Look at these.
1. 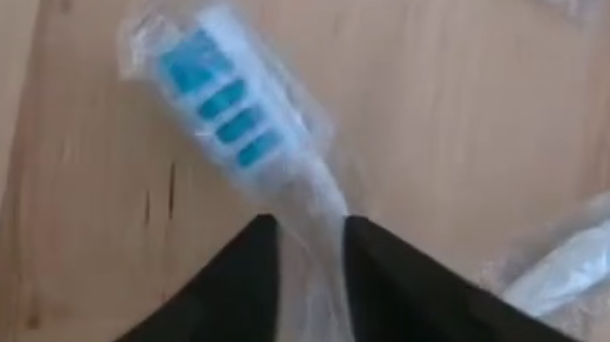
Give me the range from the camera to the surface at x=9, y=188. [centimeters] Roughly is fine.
10 centimeters
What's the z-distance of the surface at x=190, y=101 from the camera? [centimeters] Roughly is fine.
10 centimeters
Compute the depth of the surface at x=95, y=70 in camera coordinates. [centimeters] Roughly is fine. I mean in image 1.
10 centimeters
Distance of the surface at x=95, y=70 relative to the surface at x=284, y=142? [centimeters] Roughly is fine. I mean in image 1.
4 centimeters
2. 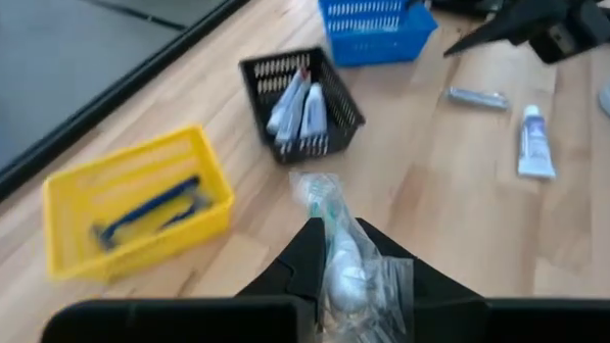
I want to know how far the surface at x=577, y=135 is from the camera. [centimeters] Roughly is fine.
40 centimeters
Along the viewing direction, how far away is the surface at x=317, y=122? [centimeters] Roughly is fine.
40 centimeters
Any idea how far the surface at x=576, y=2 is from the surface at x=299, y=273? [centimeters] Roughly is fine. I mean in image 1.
9 centimeters
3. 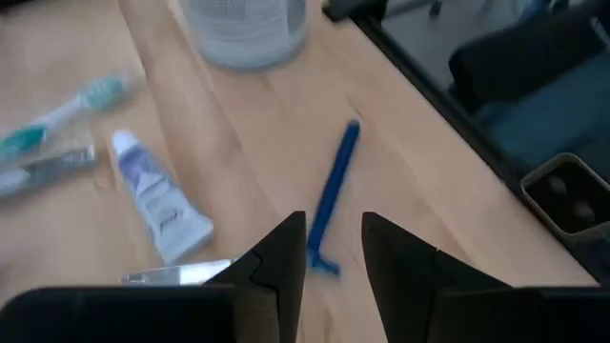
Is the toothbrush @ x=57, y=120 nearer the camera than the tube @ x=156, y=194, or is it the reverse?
the tube
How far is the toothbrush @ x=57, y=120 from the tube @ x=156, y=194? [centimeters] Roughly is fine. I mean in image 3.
13 centimeters
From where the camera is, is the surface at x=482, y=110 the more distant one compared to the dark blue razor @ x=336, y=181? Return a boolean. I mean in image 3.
true
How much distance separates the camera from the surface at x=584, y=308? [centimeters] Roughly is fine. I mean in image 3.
4 centimeters
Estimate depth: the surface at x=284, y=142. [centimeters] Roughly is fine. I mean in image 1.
11 centimeters
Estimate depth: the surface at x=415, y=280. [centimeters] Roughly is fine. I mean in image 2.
6 centimeters
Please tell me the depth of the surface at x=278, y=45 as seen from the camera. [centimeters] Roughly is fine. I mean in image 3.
25 centimeters
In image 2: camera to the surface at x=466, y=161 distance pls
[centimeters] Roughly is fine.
38 centimeters
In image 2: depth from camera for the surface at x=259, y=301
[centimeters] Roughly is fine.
4 centimeters
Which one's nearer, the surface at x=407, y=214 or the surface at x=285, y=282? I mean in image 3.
the surface at x=285, y=282
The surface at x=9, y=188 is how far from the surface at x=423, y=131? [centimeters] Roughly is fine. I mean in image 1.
9 centimeters
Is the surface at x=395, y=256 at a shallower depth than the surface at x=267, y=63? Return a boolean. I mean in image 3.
true
